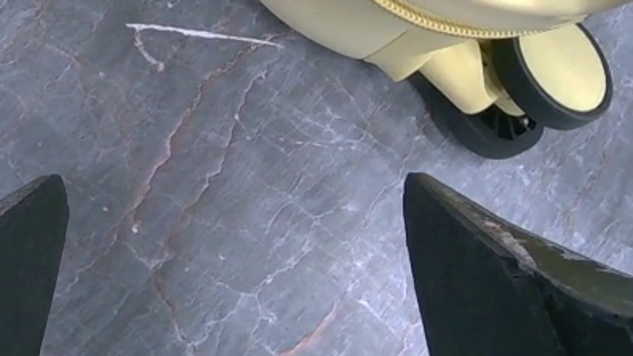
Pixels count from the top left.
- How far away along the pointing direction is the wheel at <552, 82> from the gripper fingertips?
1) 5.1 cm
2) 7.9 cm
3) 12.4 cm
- 2) 7.9 cm
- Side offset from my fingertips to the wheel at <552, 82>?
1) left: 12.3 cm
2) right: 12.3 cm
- 2) right: 12.3 cm
